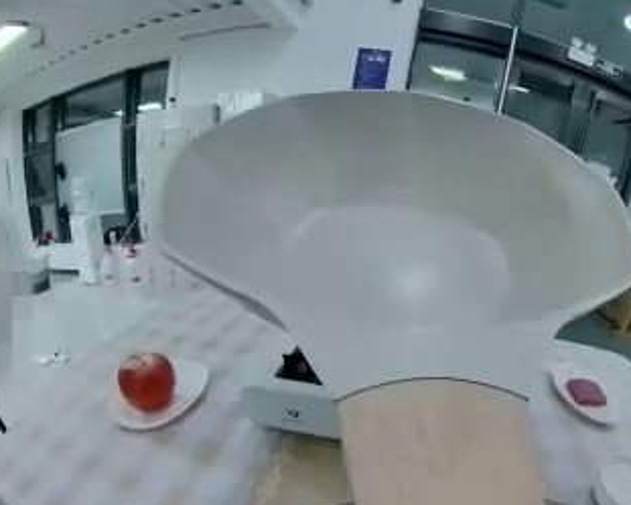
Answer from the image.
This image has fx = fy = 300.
Is there a stove in view?
Yes
the camera and the spot at pixel (577, 76) less than 2000 millimetres apart?
No
